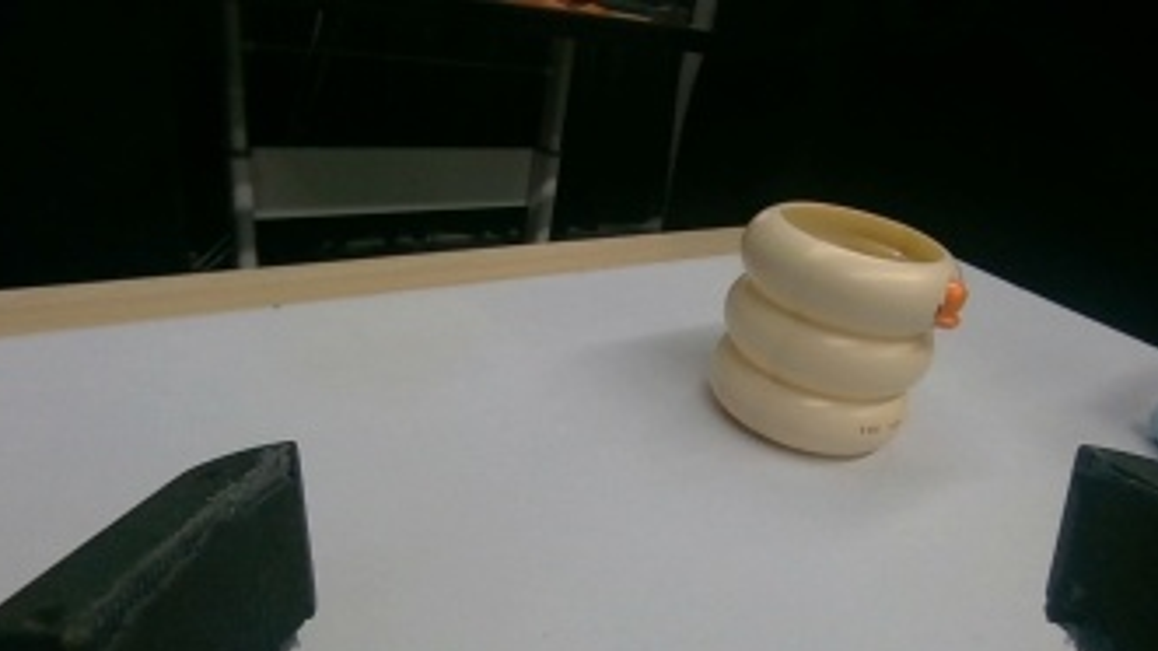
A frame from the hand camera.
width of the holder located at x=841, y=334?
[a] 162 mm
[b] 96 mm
[b]
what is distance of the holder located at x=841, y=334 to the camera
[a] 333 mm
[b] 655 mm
[a]
